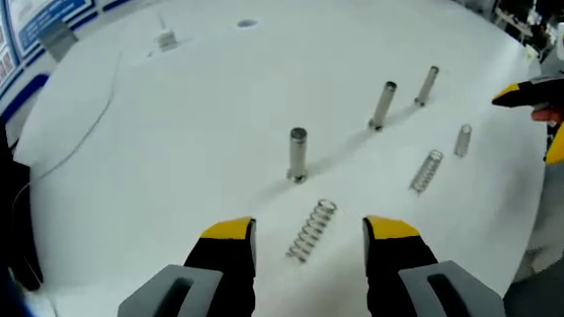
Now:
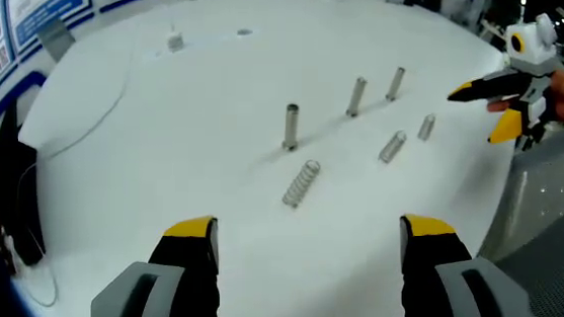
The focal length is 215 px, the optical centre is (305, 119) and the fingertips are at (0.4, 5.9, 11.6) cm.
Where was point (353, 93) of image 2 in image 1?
[380, 102]
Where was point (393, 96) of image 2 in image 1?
[423, 100]
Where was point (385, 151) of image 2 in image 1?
[418, 178]
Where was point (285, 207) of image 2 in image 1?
[291, 260]
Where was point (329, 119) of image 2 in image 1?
[347, 135]
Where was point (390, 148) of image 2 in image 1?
[424, 173]
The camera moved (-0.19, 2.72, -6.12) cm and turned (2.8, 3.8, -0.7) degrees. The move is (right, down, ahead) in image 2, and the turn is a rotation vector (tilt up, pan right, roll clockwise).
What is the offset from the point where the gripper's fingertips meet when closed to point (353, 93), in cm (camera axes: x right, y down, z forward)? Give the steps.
Same point in image 1: (380, 102)
Lens distortion: small
With the camera's turn undone = (380, 102) rotated by (-2.8, -3.8, 0.7) degrees = (364, 114)
Shift in y = 114 - 93 = 21 px
Pixels from centre = 114 - 119 = -5 px
Depth = (focal length · move down - pixels from centre · move ahead) / shift = (215 · 2.72 - (-5) · (-6.12)) / 21 = (584.8 - 30.6) / 21 = 554.2 / 21 = 26.4 cm
Right of the camera ≈ 6.1 cm
Down from the camera ≈ -3.2 cm
Offset = (right, down, depth) - fingertips = (6.1, -3.2, 26.4) - (0.4, 5.9, 11.6) = (5.7, -9.1, 14.8) cm
Would the fingertips close on that exact spot? no
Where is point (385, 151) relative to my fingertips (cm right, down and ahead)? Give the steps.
Same point in image 1: (418, 178)
Lens distortion: too large to triangulate
Depth by eye ≈ 24.0 cm
Right of the camera ≈ 9.5 cm
Down from the camera ≈ 3.8 cm
Offset = (right, down, depth) - fingertips = (9.5, 3.8, 24.0) - (0.4, 5.9, 11.6) = (9.1, -2.1, 12.4) cm
Would the fingertips close on that exact spot? no
